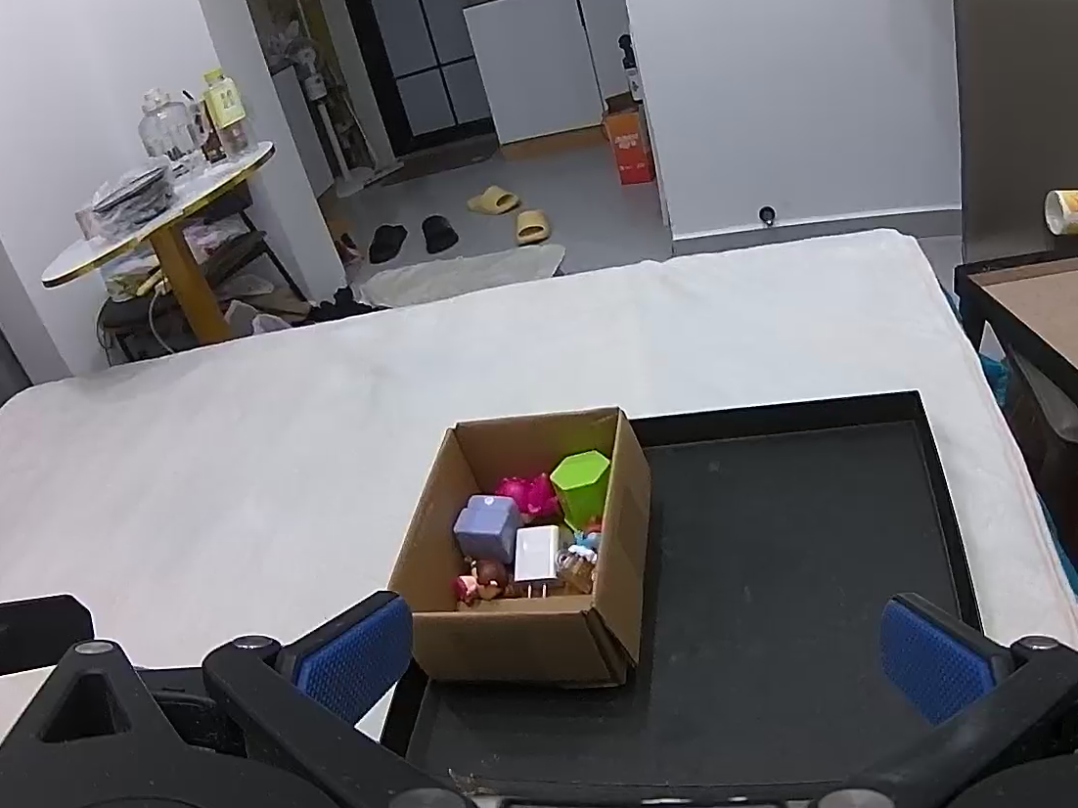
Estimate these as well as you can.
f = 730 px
1. Planning a pinch grasp: is the box seen at (x=565, y=640) narrower than the 10 in finger gap? Answer in JSON.
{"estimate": true}
2. Can you tell how far the lilac block is from the camera, in inches? Answer in JSON.
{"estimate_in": 21.0}
